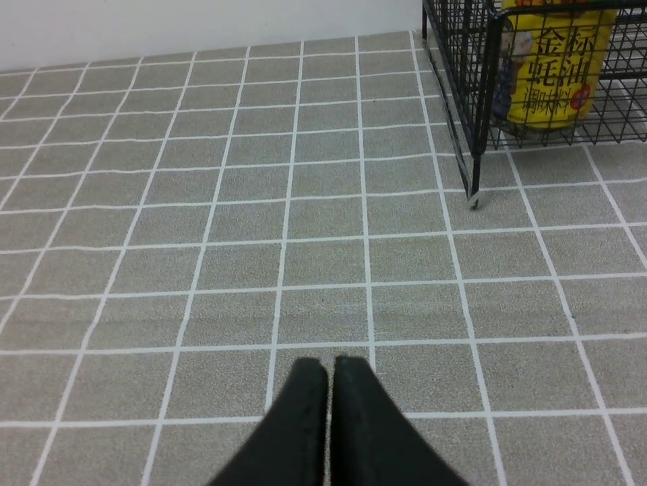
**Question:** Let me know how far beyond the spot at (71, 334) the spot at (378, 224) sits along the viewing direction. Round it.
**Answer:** 5 centimeters

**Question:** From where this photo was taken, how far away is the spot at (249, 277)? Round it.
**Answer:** 34 centimeters

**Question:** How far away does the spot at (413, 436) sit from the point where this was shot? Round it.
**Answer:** 9 centimeters

